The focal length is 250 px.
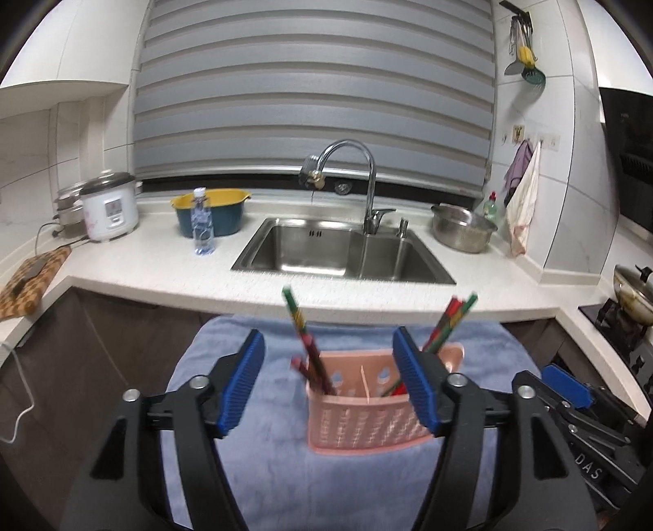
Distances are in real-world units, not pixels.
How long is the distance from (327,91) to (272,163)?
1.213ft

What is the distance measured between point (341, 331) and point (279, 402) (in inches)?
7.79

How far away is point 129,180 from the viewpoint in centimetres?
67.0

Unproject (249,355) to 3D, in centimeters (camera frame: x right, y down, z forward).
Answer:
(-3.3, 3.9, 10.0)

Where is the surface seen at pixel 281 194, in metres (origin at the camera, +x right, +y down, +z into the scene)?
(-0.191, -0.295, 1.012)

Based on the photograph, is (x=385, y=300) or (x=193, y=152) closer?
(x=385, y=300)

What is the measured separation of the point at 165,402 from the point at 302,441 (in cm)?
28.5

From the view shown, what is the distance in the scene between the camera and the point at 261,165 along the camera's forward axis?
3.098 ft

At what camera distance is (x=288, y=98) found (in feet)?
2.690

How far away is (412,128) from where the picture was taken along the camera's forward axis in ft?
2.876

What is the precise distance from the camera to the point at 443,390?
0.075 meters

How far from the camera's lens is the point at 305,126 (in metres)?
0.877

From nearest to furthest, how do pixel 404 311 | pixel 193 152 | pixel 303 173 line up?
pixel 404 311 < pixel 303 173 < pixel 193 152

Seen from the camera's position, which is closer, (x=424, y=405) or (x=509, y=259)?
(x=424, y=405)

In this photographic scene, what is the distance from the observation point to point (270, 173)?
990 millimetres

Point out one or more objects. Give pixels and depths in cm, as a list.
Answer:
- steel sink (318, 249): 96.6 cm
- pink perforated basket (359, 425): 23.1 cm
- blue towel (261, 449): 26.1 cm

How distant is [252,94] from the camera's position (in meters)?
0.802

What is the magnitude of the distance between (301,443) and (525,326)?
0.678m
